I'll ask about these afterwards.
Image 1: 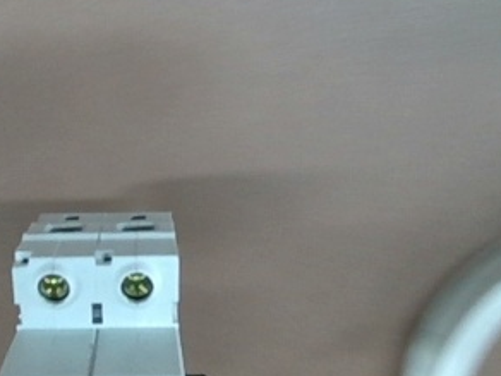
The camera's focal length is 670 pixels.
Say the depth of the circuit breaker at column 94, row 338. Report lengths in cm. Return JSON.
{"value_cm": 14.0}
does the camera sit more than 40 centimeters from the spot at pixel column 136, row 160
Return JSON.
{"value": false}
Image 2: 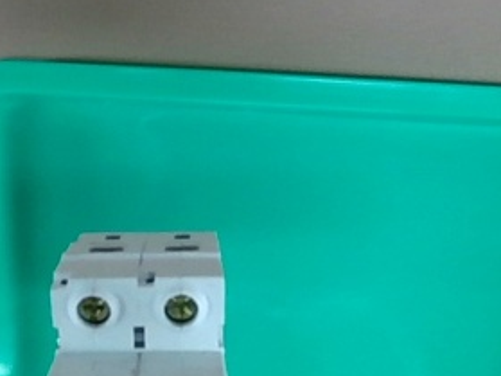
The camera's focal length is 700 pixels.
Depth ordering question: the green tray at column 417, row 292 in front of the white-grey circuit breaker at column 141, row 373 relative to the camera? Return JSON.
{"value": false}
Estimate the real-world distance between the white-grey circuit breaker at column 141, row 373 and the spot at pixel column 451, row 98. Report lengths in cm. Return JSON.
{"value_cm": 21.6}
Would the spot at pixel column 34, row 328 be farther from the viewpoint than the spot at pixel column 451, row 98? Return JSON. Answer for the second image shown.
{"value": true}
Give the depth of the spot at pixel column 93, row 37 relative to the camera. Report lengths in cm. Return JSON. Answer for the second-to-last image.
{"value_cm": 20.0}
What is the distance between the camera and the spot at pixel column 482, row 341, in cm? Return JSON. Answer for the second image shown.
{"value_cm": 38.3}
